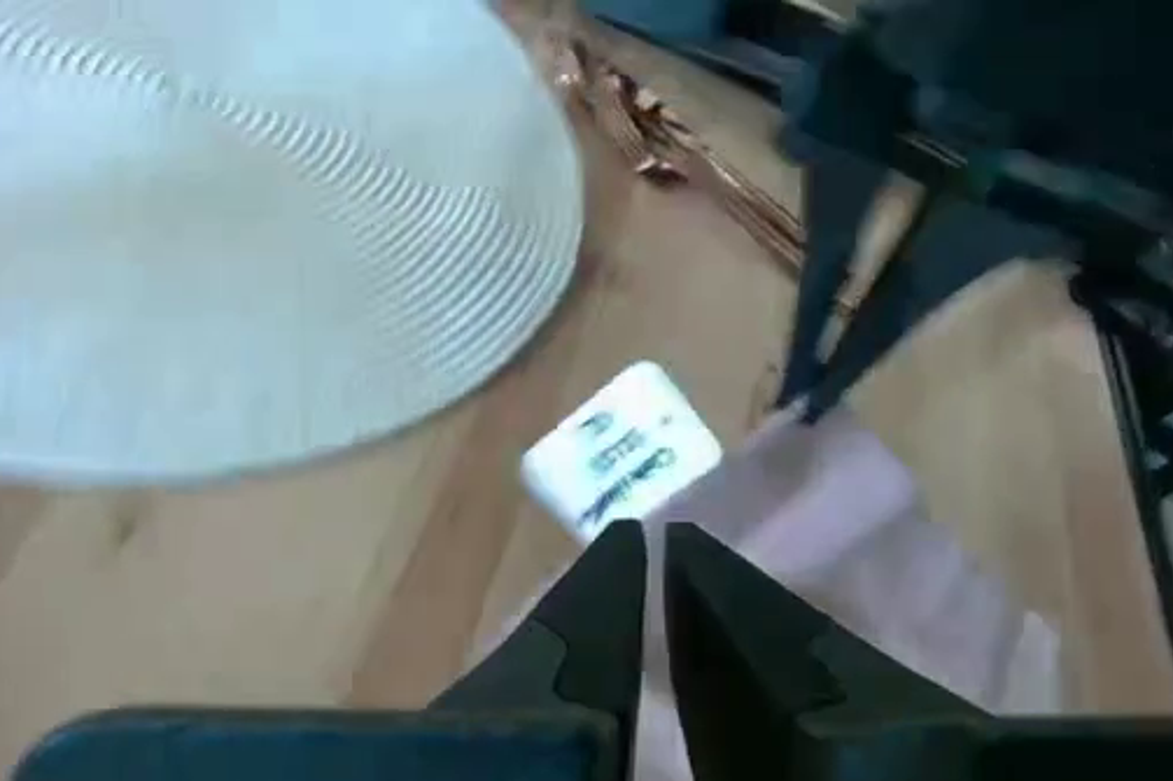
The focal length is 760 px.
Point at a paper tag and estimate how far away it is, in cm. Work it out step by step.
Location: (626, 453)
Endpoints: (579, 409), (657, 505)
Span in pixels = √((657 − 579)² + (505 − 409)²) = 124 px
Real span ≈ 3.4 cm
Distance from the camera = focal length × real span ÷ span in pixels = 760 × 3.4 ÷ 124 = 20.8 cm
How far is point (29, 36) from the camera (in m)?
0.312
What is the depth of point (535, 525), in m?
0.276
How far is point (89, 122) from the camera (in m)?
0.300
